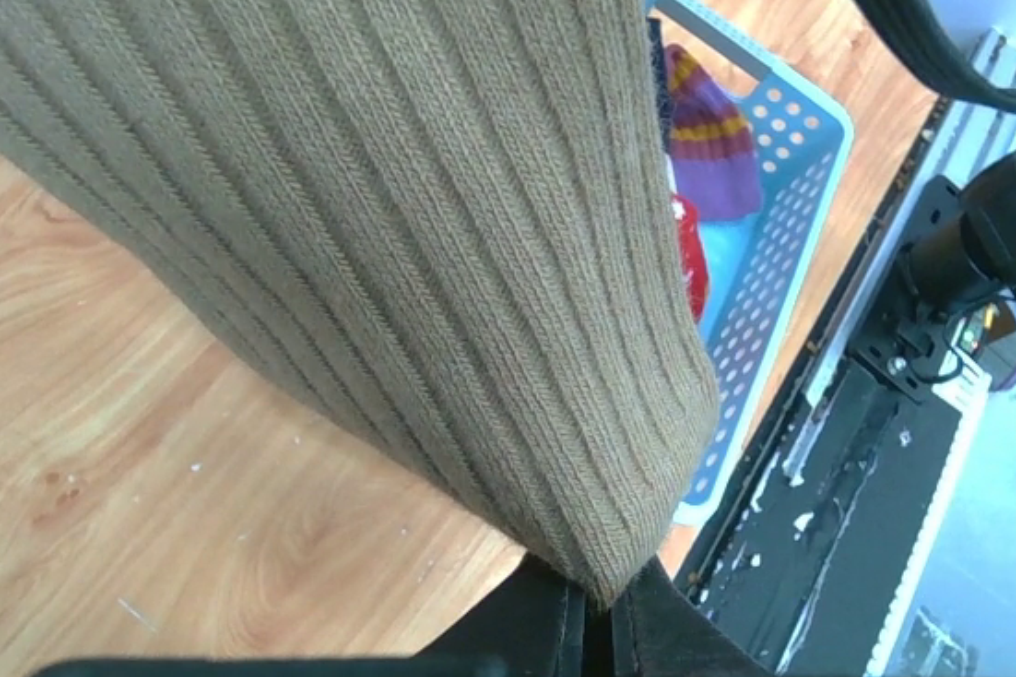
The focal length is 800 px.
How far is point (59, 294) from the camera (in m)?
0.375
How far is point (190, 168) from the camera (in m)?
0.077
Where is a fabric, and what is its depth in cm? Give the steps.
Position in the image: (714, 139)
Edges: (694, 57), (726, 220)
Apparent size = √((726 - 694)² + (220 - 57)²) = 166 px
Real size ≈ 10.1 cm
Depth = focal length · real size / apparent size = 800 · 10.1 / 166 = 48.7 cm
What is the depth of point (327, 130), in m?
0.074
